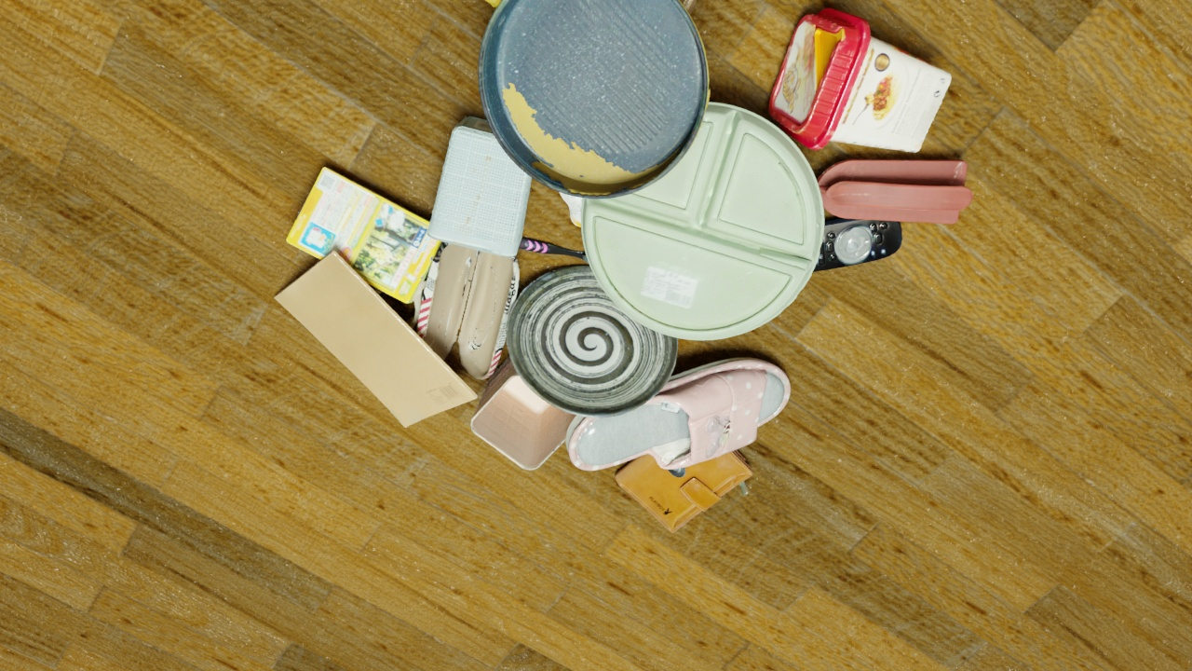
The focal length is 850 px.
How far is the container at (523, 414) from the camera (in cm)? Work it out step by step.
Edge pixels: (490, 379), (563, 444)
Real size across the view ≈ 10.7 cm
Apparent size = √((563 − 490)² + (444 − 379)²) = 98 px
Distance = focal length × real size / apparent size = 850 × 10.7 / 98 = 92.8 cm
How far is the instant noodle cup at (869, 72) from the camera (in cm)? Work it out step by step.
Edge pixels: (782, 60), (929, 128)
Real size across the view ≈ 15.0 cm
Apparent size = √((929 − 782)² + (128 − 60)²) = 162 px
Distance = focal length × real size / apparent size = 850 × 15.0 / 162 = 78.7 cm
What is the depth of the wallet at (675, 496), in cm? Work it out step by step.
Edge pixels: (648, 512), (738, 451)
Real size across the view ≈ 12.9 cm
Apparent size = √((738 − 648)² + (512 − 451)²) = 109 px
Distance = focal length × real size / apparent size = 850 × 12.9 / 109 = 100.6 cm
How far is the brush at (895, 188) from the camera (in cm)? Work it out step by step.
Edge pixels: (820, 191), (971, 191)
Real size across the view ≈ 14.9 cm
Apparent size = 971 − 820 = 151 px
Distance = focal length × real size / apparent size = 850 × 14.9 / 151 = 83.9 cm
